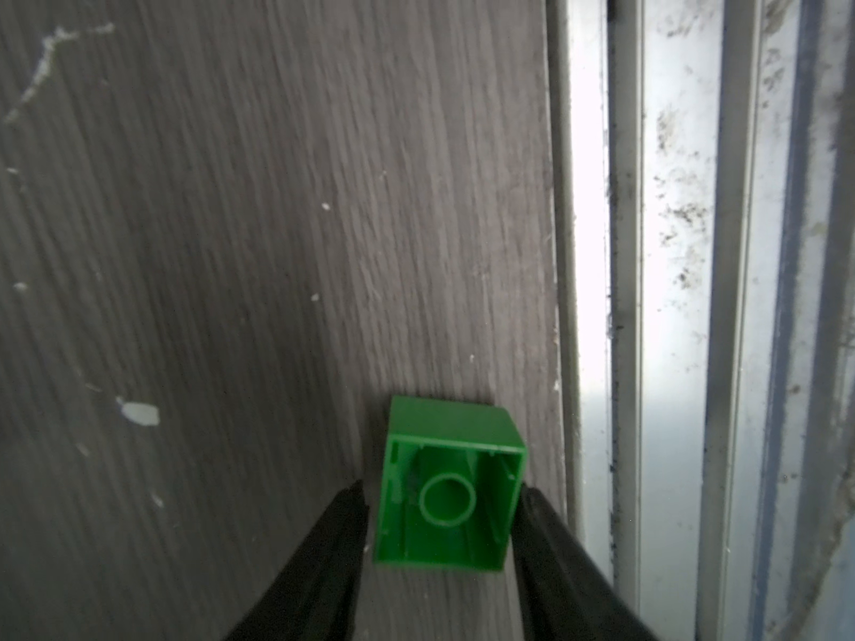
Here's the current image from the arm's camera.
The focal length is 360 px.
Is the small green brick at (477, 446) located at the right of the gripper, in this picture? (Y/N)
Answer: Y
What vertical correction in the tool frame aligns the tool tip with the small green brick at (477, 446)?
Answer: 0.026m up
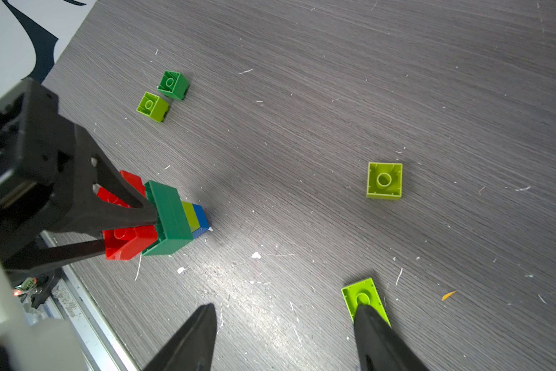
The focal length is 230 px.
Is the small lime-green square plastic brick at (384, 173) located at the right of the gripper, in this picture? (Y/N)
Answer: Y
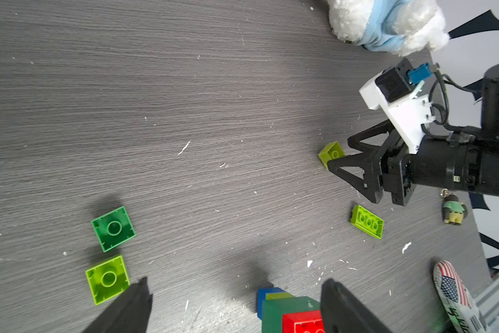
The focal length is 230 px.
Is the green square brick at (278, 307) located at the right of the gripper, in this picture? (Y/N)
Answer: Y
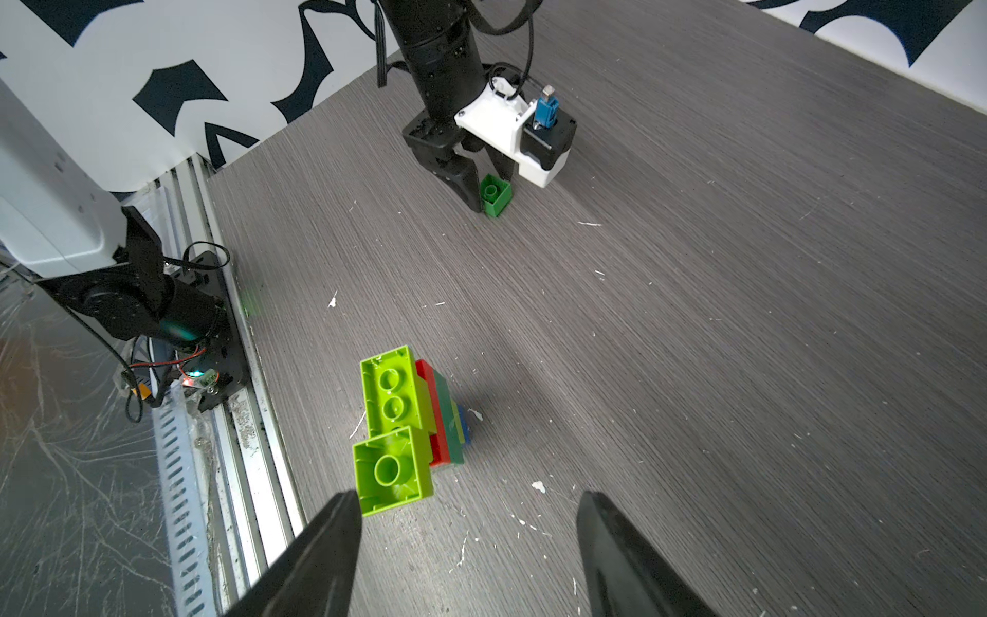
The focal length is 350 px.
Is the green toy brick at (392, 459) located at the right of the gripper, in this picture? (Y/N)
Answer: N
